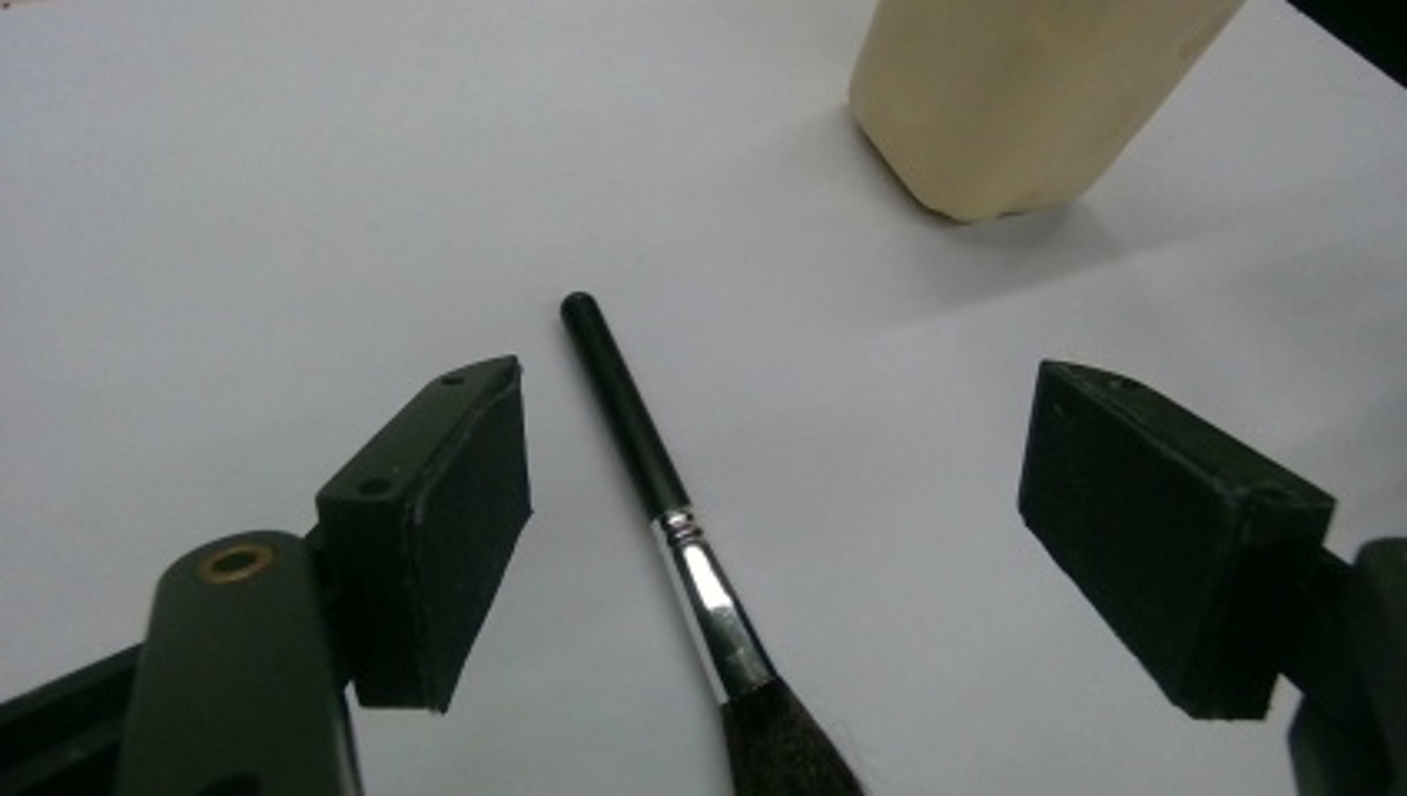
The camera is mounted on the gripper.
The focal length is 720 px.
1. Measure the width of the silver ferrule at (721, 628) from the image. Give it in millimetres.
13 mm or so.
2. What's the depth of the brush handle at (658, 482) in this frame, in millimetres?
About 184 mm.
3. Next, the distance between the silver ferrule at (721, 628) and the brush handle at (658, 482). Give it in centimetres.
Just about 3.9 cm.
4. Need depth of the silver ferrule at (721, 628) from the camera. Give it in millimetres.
It's 167 mm away.
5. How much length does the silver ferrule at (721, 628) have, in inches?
Estimated 1.8 in.
